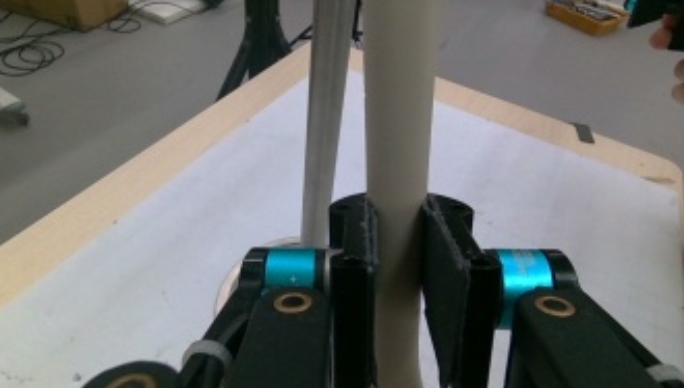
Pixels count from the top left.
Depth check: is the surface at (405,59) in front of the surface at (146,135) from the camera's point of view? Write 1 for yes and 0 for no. 1
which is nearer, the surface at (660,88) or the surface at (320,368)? The surface at (320,368).
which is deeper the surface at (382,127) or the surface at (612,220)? The surface at (612,220).
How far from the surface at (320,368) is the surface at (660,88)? 2.75m.
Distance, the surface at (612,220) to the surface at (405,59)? 0.52m.
